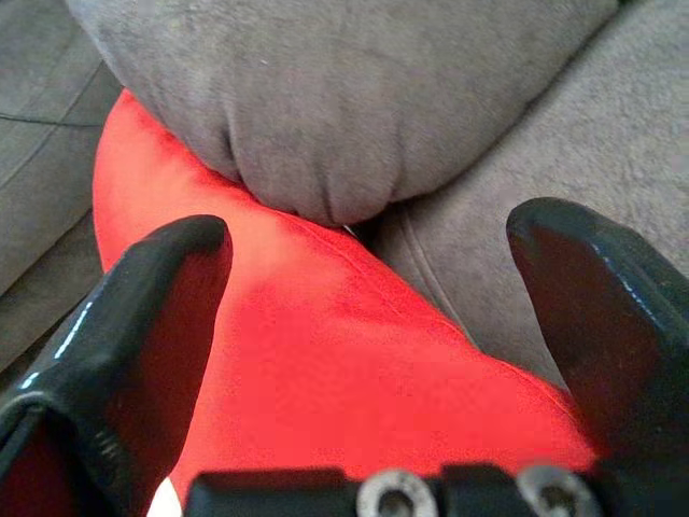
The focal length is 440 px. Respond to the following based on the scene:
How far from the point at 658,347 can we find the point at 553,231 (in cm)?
2.9

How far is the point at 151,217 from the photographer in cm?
21.3

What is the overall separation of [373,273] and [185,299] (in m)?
0.090

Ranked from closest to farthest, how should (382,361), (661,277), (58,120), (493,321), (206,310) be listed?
(661,277), (206,310), (382,361), (493,321), (58,120)

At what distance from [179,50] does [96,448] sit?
0.437 feet

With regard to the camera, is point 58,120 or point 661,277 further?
point 58,120

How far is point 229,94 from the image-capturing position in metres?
0.145

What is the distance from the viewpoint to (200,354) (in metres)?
0.084

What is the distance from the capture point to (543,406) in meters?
0.098

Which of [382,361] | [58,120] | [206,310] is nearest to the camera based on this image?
[206,310]

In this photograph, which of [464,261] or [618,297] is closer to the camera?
[618,297]

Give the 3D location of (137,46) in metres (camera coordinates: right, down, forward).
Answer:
(-0.074, -0.075, 0.157)

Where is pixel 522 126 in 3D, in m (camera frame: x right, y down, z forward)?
(0.068, -0.047, 0.161)

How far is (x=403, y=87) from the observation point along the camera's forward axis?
14.1 cm

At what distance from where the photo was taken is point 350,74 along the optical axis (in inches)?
5.41

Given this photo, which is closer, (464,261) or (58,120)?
(464,261)

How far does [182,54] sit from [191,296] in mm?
107

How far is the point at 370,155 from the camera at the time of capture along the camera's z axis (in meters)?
0.149

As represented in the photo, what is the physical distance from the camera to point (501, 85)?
149mm

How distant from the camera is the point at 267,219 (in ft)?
0.588

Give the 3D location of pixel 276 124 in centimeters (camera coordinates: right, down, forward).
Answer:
(-2.2, -4.4, 14.6)

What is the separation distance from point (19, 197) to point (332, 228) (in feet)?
2.287
